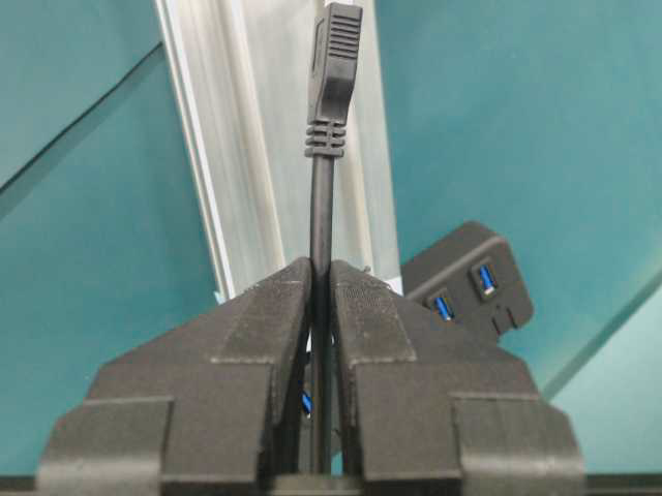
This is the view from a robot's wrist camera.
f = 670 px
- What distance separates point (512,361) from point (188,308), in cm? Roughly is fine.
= 16
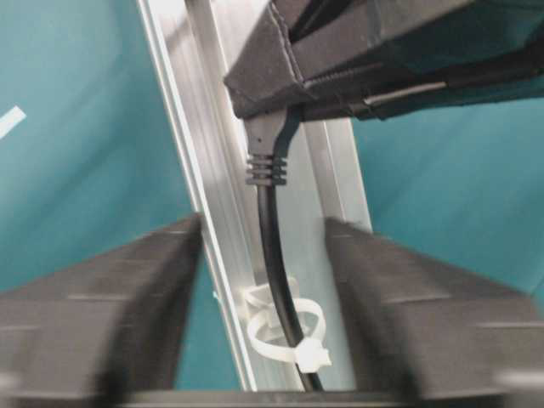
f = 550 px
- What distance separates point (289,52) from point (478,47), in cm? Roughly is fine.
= 4
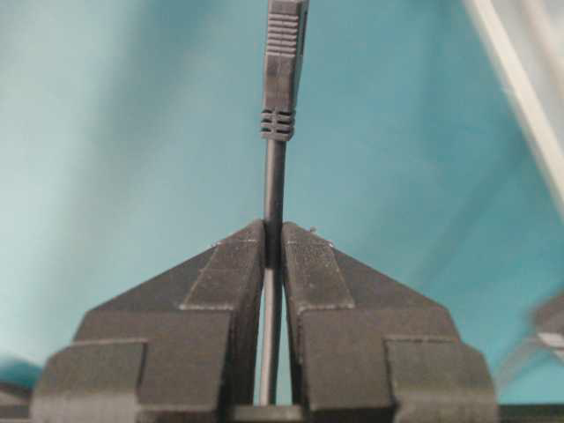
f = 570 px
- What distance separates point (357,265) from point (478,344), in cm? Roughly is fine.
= 30
